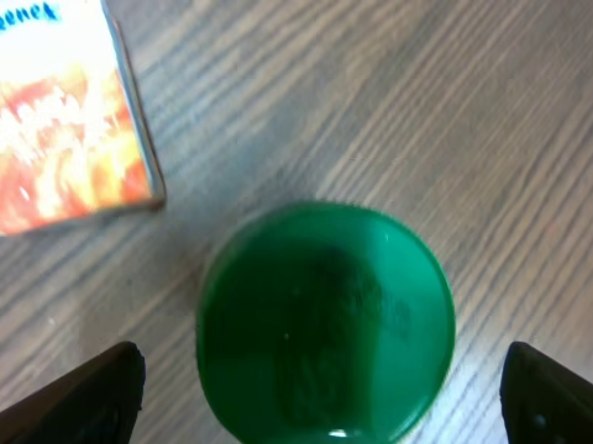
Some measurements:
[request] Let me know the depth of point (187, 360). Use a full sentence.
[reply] Relative to the camera, point (187, 360) sits at a depth of 17.3 centimeters.
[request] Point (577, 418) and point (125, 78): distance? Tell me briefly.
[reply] Going straight from point (577, 418) to point (125, 78) covers 15.7 centimeters.
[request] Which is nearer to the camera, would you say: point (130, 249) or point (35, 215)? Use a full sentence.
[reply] When point (130, 249) and point (35, 215) are compared by distance to the camera, the closer is point (35, 215).
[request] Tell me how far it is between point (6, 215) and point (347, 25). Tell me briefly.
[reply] The distance separating point (6, 215) and point (347, 25) is roughly 15.5 centimeters.
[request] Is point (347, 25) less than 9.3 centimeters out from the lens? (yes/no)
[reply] No
